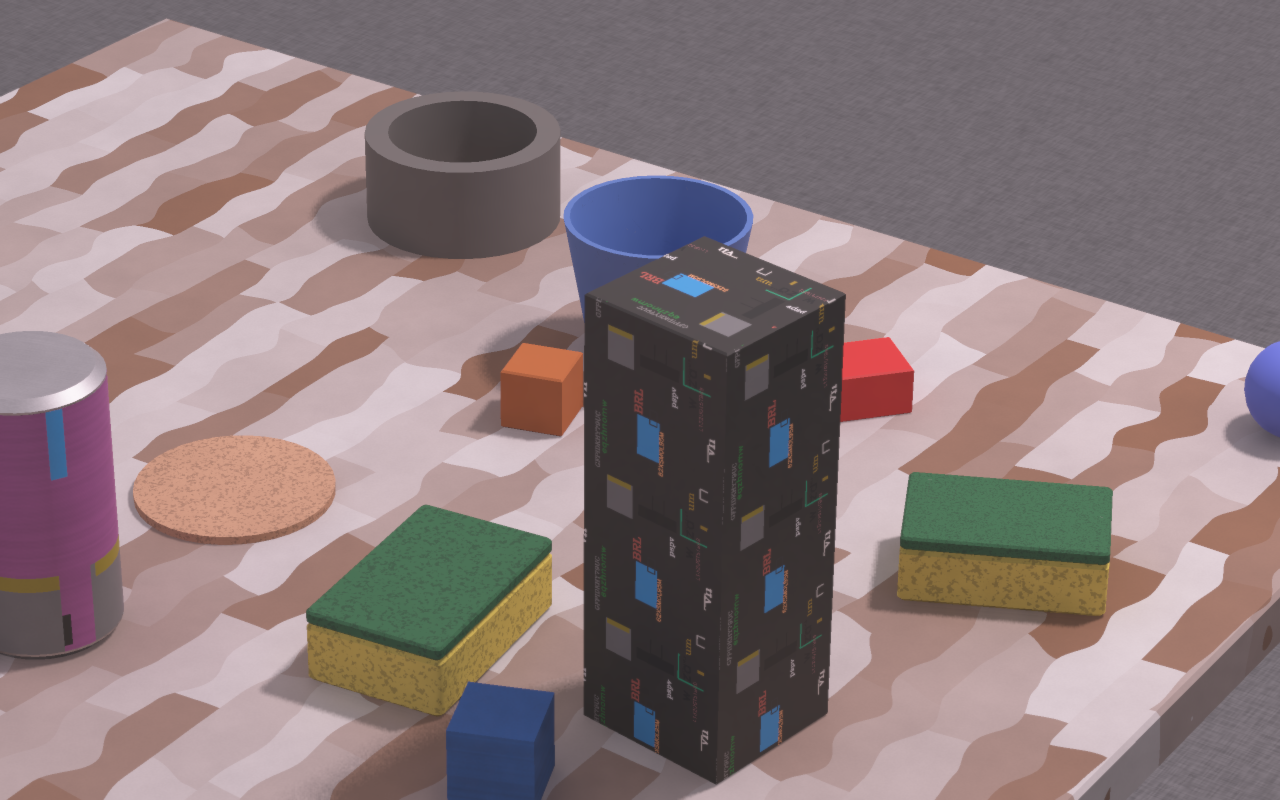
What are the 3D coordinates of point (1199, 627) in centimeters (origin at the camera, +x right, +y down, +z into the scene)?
(23.5, 9.5, 145.5)

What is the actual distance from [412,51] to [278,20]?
17.9cm

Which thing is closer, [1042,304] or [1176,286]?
[1042,304]

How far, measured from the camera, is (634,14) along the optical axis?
398.0cm

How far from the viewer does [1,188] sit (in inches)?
71.50

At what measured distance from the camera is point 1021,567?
4.768ft

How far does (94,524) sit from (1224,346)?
1.890 ft

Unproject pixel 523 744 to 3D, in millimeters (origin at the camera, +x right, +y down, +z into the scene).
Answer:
(-44, 131, 1317)

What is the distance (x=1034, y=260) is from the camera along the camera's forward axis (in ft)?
11.280

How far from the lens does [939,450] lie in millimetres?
1584

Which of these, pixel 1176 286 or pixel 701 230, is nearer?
pixel 701 230

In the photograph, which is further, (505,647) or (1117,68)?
(1117,68)

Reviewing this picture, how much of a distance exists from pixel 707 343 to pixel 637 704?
0.174 meters

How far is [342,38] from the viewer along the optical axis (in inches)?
153.94

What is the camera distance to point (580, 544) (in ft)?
4.949

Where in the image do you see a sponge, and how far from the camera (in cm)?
[1005,544], 145.1 cm

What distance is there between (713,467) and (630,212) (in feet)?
1.296

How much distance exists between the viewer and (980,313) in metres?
1.703
